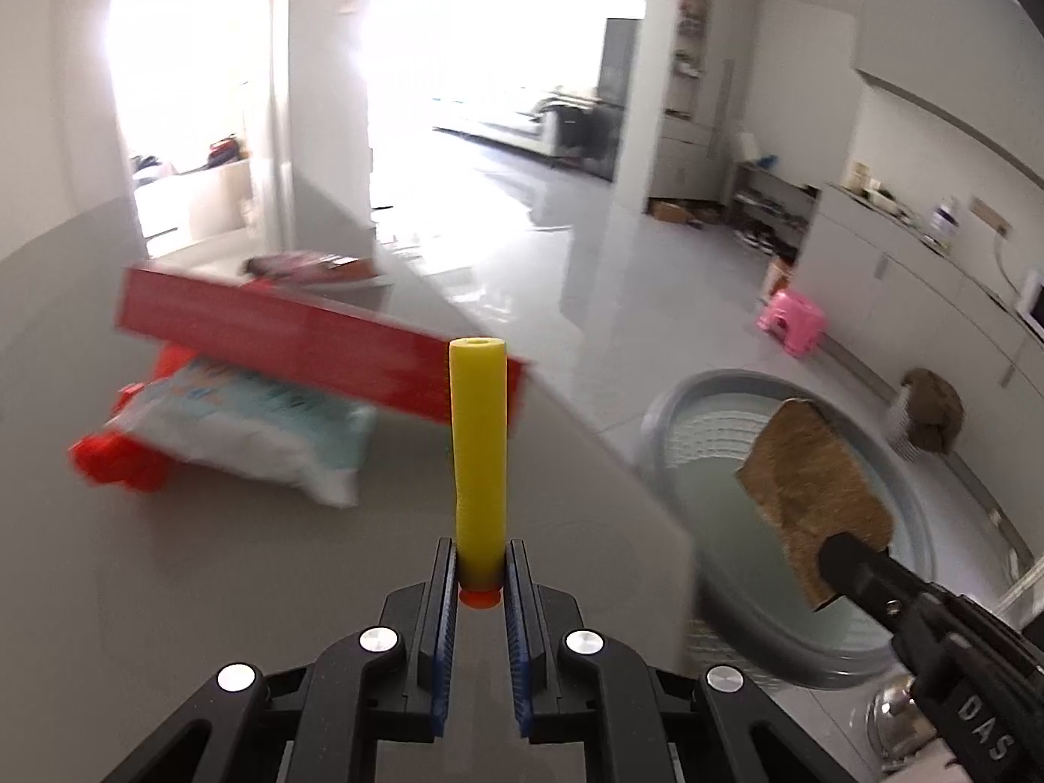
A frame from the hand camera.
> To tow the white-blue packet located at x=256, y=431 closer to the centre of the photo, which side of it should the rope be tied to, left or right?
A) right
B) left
A
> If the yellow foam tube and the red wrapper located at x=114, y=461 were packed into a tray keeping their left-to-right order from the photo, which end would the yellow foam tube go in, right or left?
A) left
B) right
B
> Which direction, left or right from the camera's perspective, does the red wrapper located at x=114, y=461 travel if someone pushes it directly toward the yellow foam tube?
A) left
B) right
B
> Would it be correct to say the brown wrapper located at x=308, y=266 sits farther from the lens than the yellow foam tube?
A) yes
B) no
A
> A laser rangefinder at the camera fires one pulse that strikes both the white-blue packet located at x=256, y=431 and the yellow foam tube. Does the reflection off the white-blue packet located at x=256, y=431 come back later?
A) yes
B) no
A
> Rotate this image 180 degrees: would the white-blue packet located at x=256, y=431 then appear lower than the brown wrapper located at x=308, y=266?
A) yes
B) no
B
